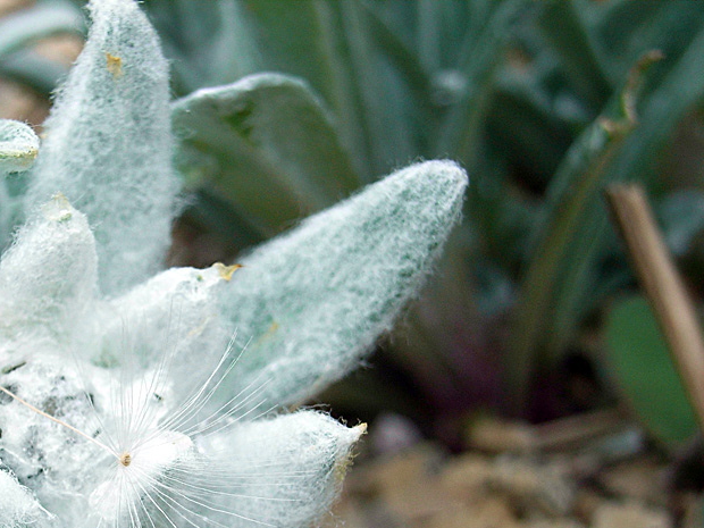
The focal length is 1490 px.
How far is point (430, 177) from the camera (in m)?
0.090
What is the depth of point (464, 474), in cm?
12.9
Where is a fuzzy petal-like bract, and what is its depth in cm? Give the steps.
Pixel: (340, 281)
Edges: (231, 385), (460, 167)
Size in the image = sqrt((460 - 231)**2 + (385 - 167)**2) = 316 px
Real size ~ 2.0 cm
Distance from the camera = focal length * real size / size in the image = 1490 * 2.0 / 316 = 9.4 cm
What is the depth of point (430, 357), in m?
0.132
